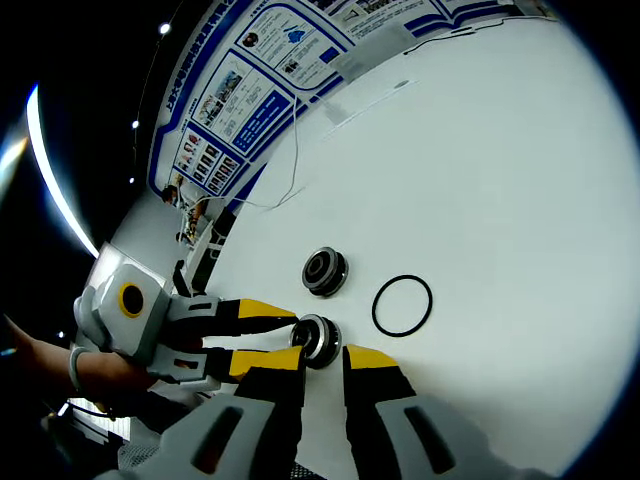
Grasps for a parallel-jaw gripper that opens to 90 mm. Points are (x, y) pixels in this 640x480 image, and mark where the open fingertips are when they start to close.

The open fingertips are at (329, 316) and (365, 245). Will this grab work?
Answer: No

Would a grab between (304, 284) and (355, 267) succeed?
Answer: Yes

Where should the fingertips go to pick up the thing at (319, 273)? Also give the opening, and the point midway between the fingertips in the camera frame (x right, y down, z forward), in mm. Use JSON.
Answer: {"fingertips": [[300, 280], [362, 269]], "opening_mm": 81, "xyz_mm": [3, 27, 195]}

